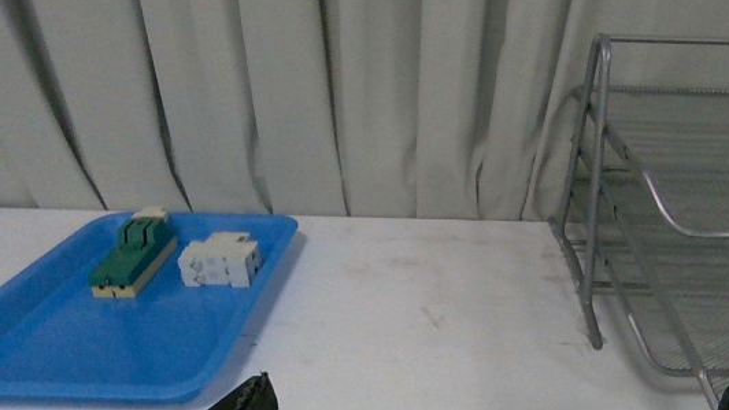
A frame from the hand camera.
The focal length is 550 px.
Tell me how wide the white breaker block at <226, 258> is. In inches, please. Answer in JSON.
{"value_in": 3.4}
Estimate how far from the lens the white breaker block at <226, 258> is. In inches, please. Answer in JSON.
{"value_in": 23.2}
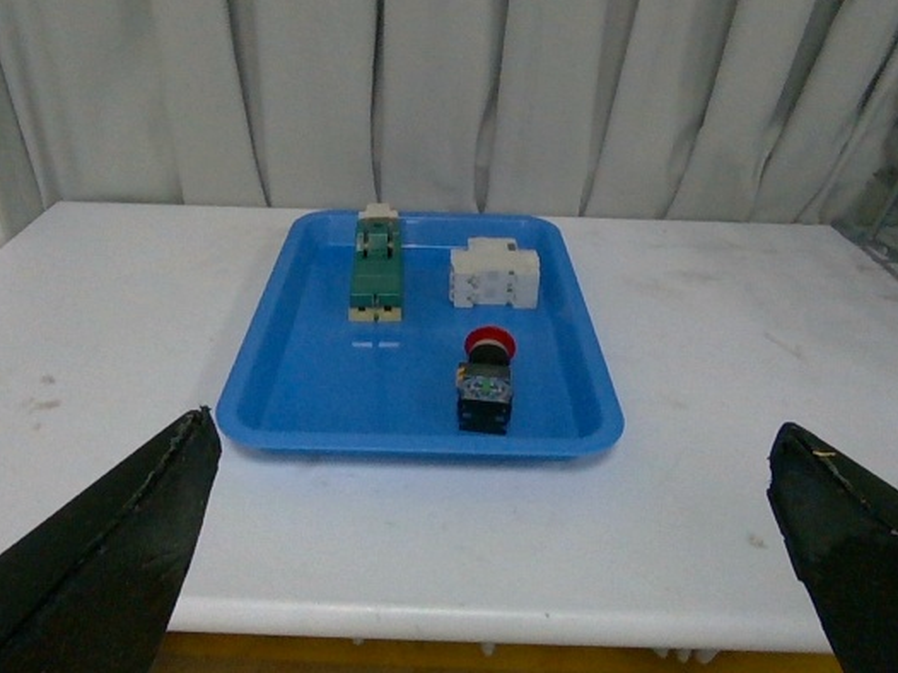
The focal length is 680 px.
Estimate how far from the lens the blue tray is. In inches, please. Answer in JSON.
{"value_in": 19.9}
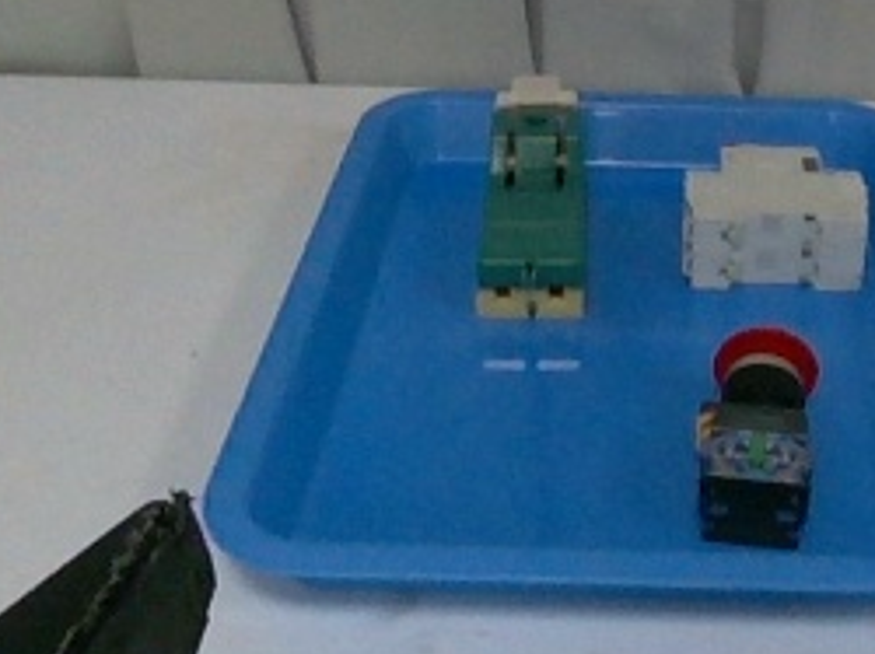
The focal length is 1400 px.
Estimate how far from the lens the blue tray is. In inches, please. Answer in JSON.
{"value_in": 19.9}
